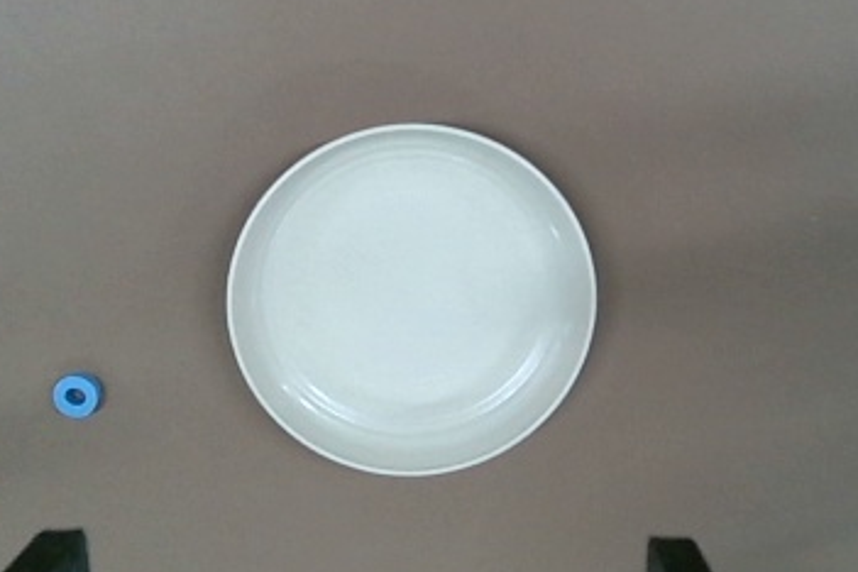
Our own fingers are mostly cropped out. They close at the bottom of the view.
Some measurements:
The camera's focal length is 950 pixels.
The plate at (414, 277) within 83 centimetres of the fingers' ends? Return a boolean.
true
